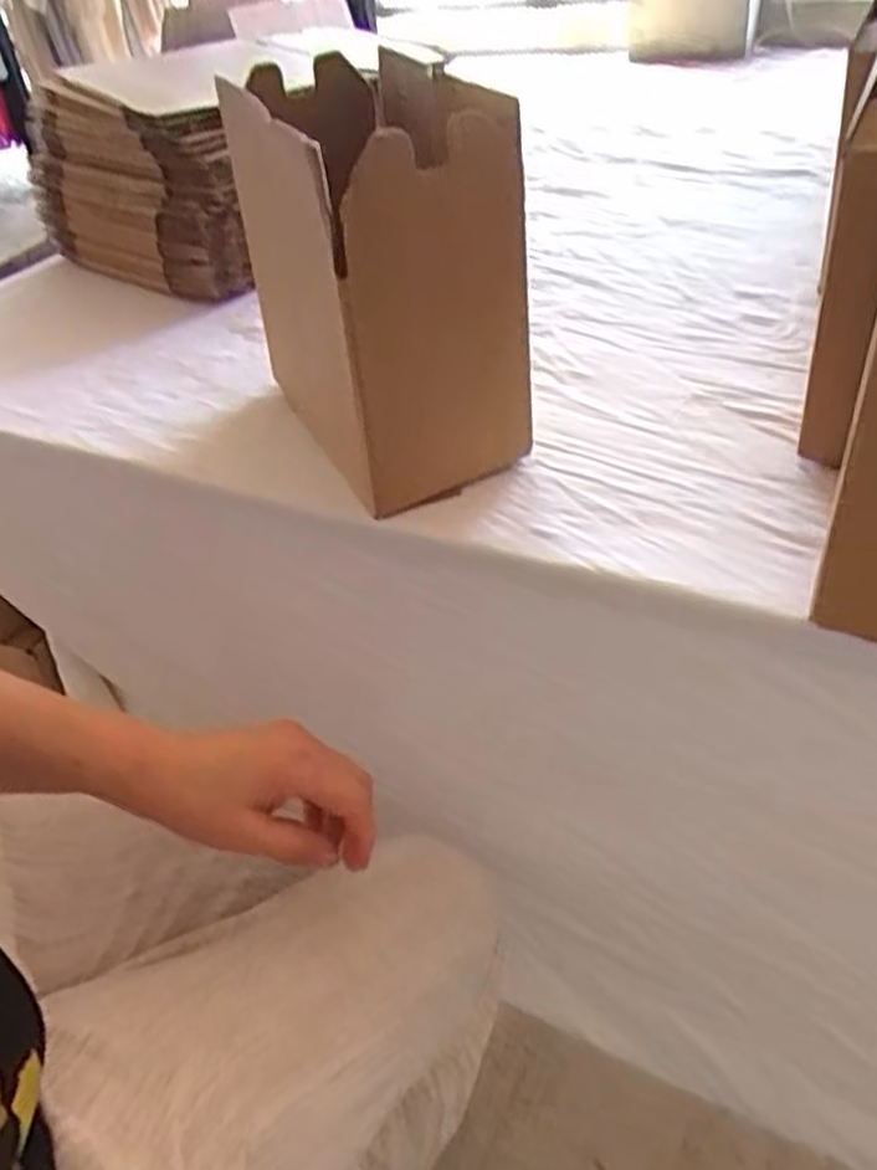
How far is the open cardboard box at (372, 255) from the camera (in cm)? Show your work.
Endpoints: (332, 52), (424, 504)
Real span ≈ 25.7 cm
Span in pixels = √((424 − 332)² + (504 − 52)²) = 461 px
Focal length ≈ 920 px
Depth = focal length × real span ÷ span in pixels = 920 × 25.7 ÷ 461 = 51.3 cm
